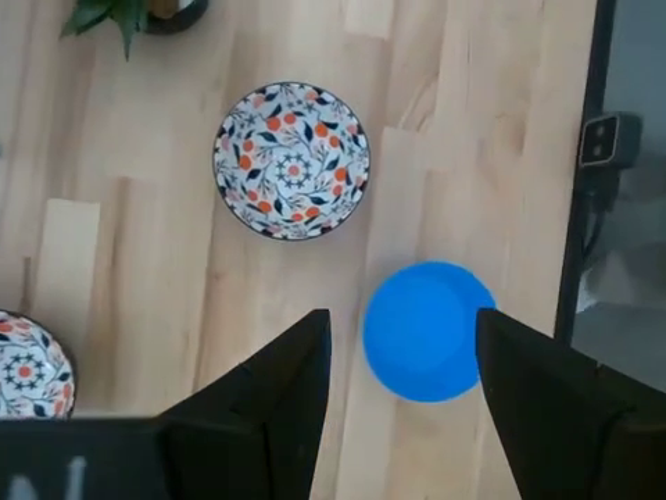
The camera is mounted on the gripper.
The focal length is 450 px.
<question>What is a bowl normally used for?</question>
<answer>Holding food</answer>
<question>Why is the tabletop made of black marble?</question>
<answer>It isn't; it looks like light wood</answer>
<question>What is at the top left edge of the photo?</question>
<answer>A green potted plant</answer>
<question>Find the real distance, not the image one, between pixel x=416, y=210 and pixel x=466, y=179. Report lengths in cm. A rough figure will do.</question>
<answer>6 cm</answer>
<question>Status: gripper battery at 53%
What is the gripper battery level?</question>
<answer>53%</answer>
<question>Is pixel x=625, y=407 out past 3 cm from the camera? (Y/N)</question>
<answer>Y</answer>
<question>Straight-line distance, pixel x=429, y=161 to the blue bowl located at x=430, y=331 (cm)? A rough figure will do.</question>
<answer>16 cm</answer>
<question>Could you estimate how far the blue bowl located at x=430, y=331 is from the camera (cm)? A rough figure will do.</question>
<answer>41 cm</answer>
